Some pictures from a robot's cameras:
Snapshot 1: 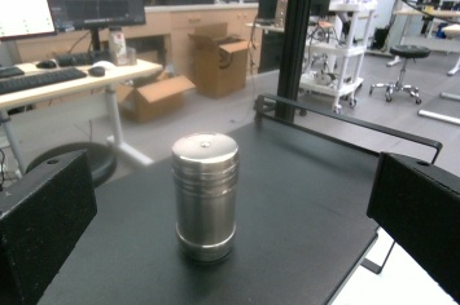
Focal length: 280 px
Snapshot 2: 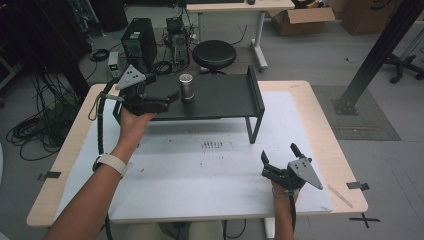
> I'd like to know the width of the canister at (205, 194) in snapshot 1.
Just about 3.6 centimeters.
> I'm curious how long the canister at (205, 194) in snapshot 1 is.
It's 8.6 centimeters long.
